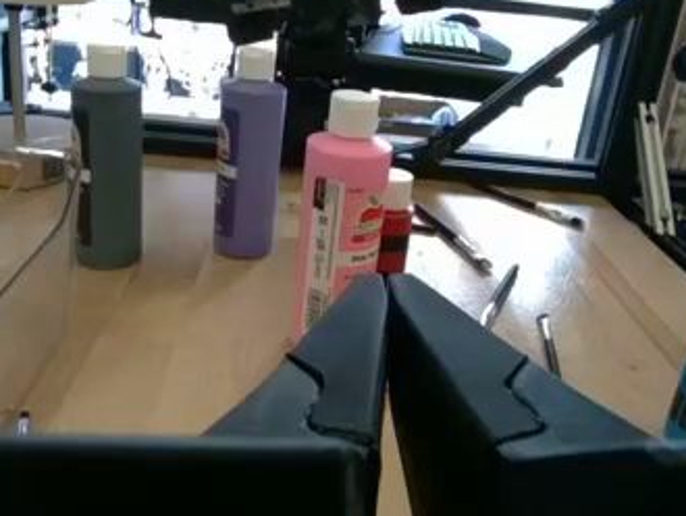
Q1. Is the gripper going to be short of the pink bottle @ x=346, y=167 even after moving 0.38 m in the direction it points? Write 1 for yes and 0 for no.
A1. 0

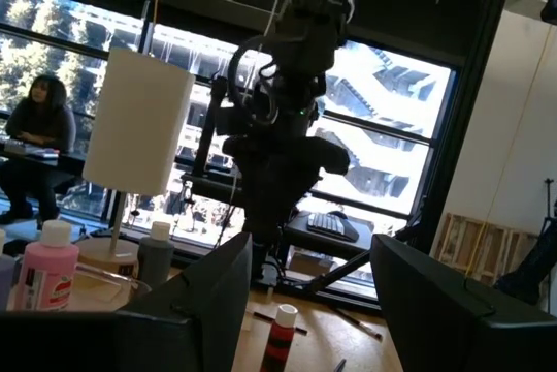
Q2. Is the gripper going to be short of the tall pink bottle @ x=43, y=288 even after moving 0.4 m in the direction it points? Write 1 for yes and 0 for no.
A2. 0

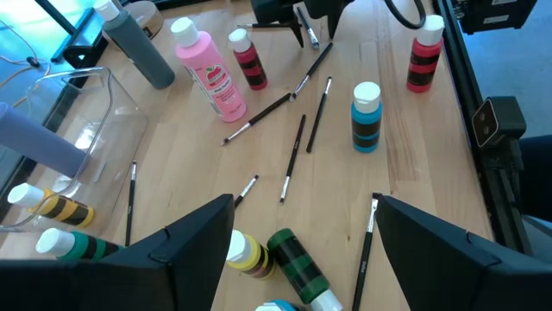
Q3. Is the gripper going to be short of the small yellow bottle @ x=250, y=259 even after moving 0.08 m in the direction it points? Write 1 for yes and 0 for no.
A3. 1

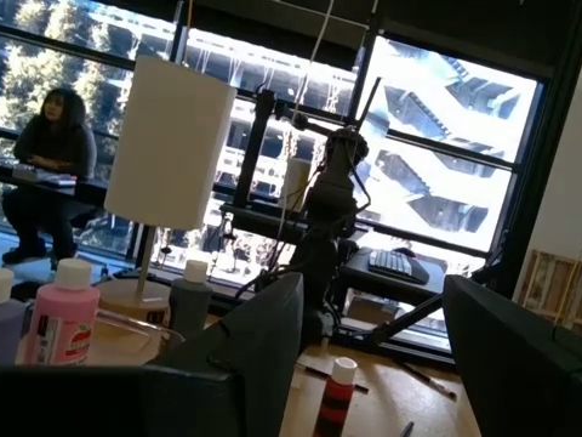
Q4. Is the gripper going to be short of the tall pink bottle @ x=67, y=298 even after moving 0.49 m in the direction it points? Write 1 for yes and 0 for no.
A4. 0

